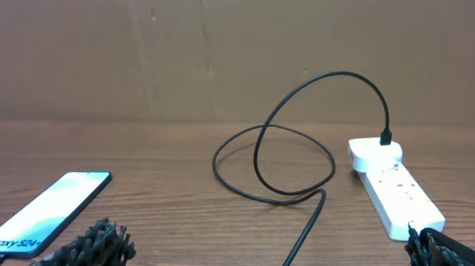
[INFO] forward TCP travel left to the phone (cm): 17.8
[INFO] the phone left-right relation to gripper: left
